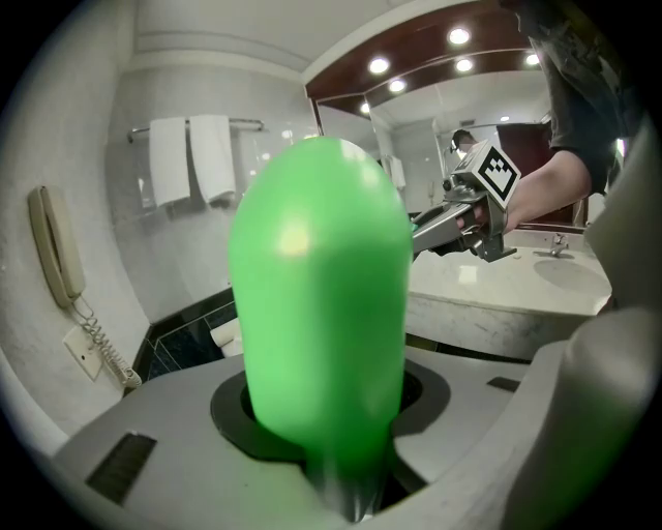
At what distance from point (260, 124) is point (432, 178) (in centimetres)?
233.2

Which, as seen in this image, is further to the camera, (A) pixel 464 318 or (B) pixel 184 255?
(B) pixel 184 255

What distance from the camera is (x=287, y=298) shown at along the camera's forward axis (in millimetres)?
48

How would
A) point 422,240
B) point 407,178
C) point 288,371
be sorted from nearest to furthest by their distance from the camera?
point 288,371 < point 422,240 < point 407,178

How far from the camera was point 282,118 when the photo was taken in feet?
2.346

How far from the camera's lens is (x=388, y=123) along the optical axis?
1.723 metres

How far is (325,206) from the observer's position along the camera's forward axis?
0.162ft

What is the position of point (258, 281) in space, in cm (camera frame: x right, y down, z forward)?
(-2.5, 0.7, 5.1)

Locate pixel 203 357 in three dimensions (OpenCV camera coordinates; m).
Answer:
(-0.575, 0.446, 0.530)

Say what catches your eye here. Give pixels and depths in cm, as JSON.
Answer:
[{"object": "green cleaner bottle", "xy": [316, 312], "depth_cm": 4.7}]

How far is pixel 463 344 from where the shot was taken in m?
0.428

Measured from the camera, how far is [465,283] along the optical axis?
461 millimetres

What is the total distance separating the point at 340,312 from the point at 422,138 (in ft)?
9.275

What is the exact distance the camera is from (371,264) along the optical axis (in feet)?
0.165

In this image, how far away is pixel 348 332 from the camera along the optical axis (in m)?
0.048

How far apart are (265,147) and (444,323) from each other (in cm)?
112.8

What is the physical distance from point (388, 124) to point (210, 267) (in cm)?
269.0

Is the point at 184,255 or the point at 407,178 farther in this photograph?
the point at 407,178
